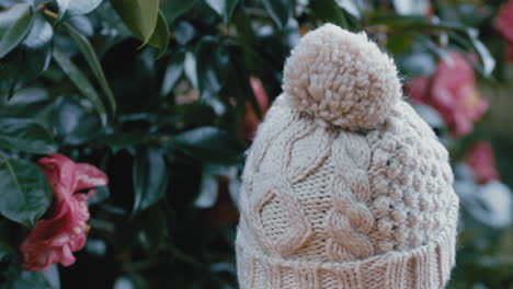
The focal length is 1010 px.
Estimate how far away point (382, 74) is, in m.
0.829
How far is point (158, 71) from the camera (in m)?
1.074
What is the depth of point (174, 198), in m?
1.112
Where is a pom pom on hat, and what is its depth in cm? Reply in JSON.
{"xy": [341, 79], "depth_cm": 82.1}
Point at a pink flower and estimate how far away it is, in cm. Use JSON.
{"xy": [61, 214], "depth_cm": 91.2}
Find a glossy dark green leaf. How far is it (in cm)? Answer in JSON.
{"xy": [92, 62], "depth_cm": 92.4}
